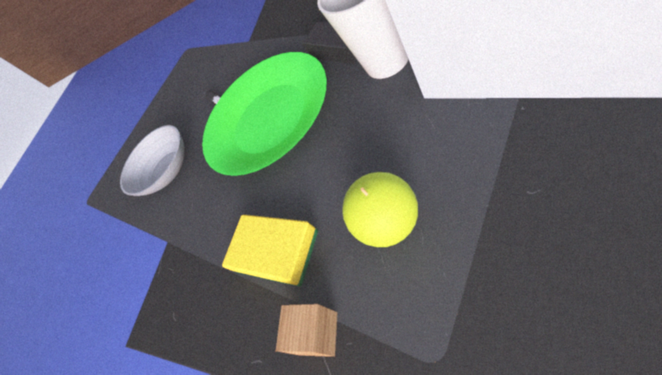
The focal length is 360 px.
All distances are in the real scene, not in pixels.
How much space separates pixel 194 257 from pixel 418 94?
350 millimetres

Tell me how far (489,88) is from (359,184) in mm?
171

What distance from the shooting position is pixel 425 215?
0.344 m

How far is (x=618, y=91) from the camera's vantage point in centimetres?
30.5

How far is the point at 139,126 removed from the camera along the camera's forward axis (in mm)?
720

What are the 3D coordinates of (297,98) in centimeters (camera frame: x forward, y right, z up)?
(51.5, -4.9, 12.8)

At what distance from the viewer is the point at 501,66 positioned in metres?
0.328

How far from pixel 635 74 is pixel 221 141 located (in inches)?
19.04

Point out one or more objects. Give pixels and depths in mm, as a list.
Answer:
- sponge (272, 248): 381 mm
- plate (264, 113): 535 mm
- cube (307, 330): 304 mm
- bowl (153, 162): 614 mm

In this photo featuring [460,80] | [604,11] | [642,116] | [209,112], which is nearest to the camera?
[604,11]

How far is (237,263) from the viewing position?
1.294 feet

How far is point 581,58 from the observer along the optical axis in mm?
290

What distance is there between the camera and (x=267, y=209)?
1.463 feet

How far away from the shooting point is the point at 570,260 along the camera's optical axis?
0.893ft

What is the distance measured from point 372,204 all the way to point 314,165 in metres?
0.157

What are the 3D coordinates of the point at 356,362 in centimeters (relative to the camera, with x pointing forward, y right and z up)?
(31.1, 2.2, -15.3)

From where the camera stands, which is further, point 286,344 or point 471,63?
point 471,63
